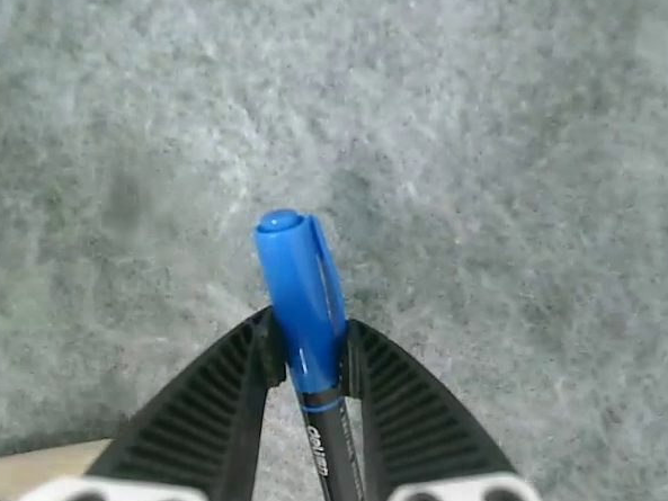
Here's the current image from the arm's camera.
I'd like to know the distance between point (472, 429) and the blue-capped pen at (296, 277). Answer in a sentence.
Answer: Point (472, 429) and the blue-capped pen at (296, 277) are 0.05 metres apart.
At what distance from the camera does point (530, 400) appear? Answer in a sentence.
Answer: The range from the camera to point (530, 400) is 0.15 metres.
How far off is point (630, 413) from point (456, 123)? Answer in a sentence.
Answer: distance from point (456, 123) to point (630, 413) is roughly 0.10 metres
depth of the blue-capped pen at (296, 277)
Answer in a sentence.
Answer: The range from the camera to the blue-capped pen at (296, 277) is 0.12 metres.
